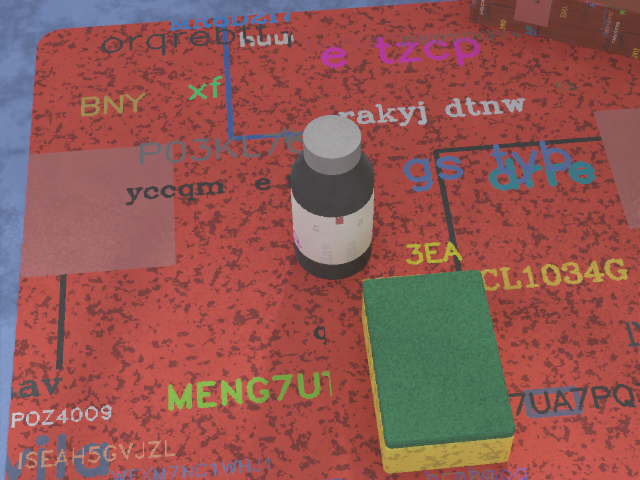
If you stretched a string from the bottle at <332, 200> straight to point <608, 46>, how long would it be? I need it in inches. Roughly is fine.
10 inches
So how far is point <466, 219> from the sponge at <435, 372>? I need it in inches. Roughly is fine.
5 inches
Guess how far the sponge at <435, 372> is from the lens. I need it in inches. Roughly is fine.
24 inches
